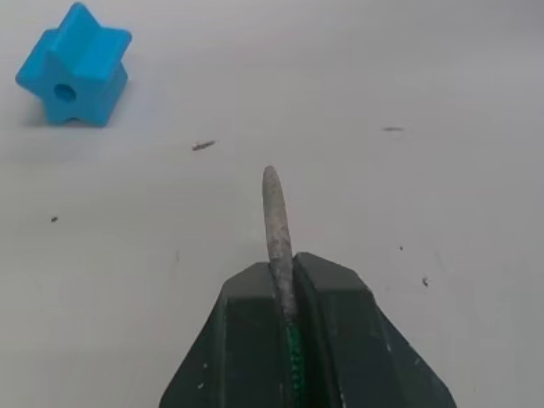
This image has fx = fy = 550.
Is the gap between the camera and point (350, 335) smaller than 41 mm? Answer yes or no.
No.

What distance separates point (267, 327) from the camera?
7.2 cm.

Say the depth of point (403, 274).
13.8 cm.

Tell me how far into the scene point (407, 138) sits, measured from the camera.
17.5 cm.

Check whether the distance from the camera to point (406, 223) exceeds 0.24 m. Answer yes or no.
No.

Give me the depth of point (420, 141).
17.4 cm.

